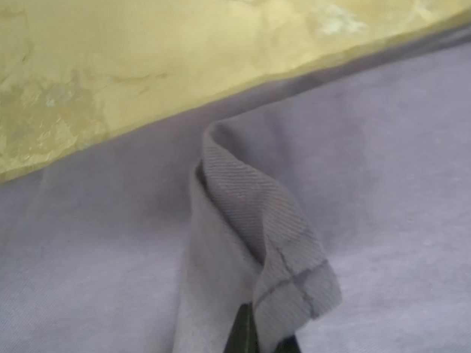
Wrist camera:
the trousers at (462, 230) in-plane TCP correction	9 cm right and 2 cm up
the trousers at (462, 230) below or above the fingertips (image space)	above
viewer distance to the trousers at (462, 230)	11 cm
